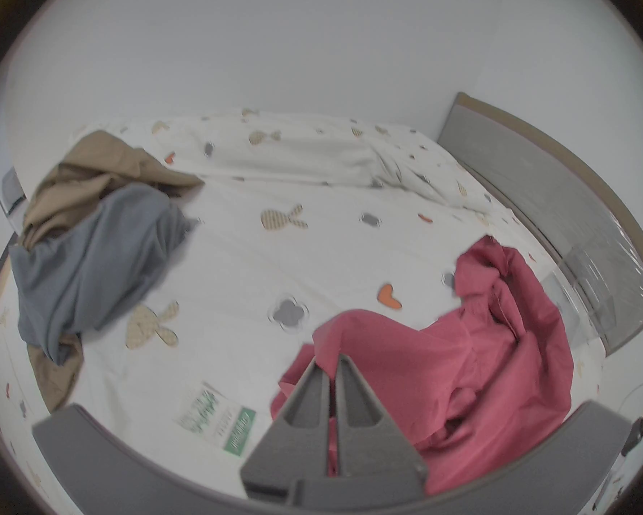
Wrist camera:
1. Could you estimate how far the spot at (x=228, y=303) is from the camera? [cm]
approx. 21.4 cm
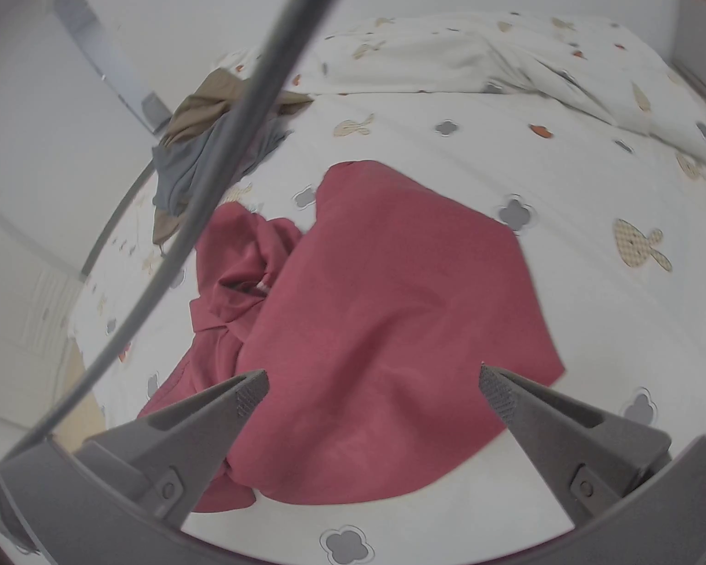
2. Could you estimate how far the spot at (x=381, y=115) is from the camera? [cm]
approx. 37.0 cm
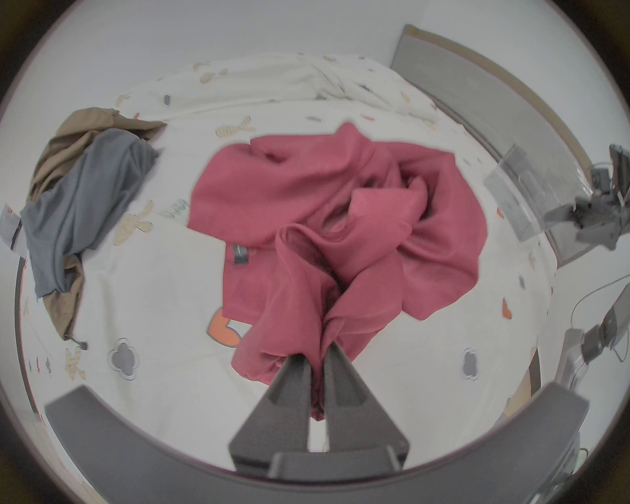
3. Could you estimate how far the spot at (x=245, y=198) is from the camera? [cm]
approx. 12.9 cm
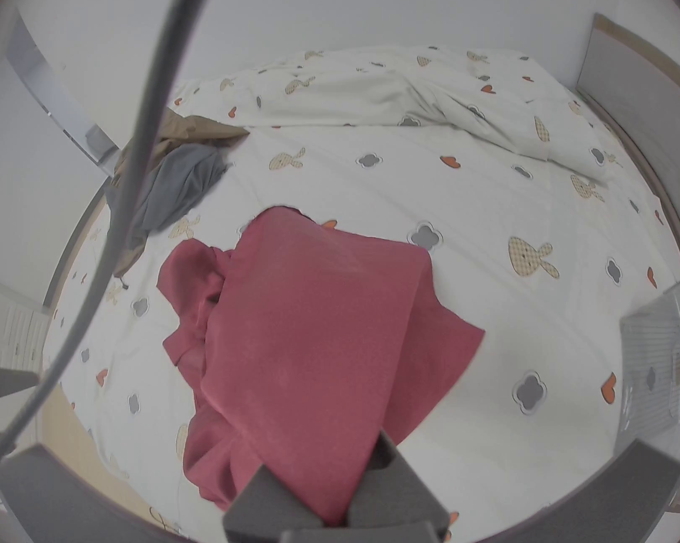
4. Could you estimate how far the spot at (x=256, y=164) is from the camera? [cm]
approx. 43.3 cm
